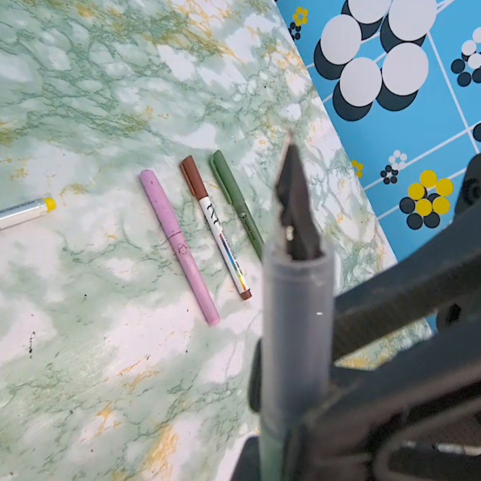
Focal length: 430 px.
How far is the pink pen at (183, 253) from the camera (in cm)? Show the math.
Physical size ≈ 13.7 cm
Opposite edges: (145, 169), (216, 324)
Size in the image = √((216 − 145)² + (324 − 169)²) = 170 px
Distance from the camera = focal length × physical size ÷ size in the image = 430 × 13.7 ÷ 170 = 34.7 cm
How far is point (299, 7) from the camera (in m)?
0.79
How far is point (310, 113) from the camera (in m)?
0.67
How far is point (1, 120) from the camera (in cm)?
29.4
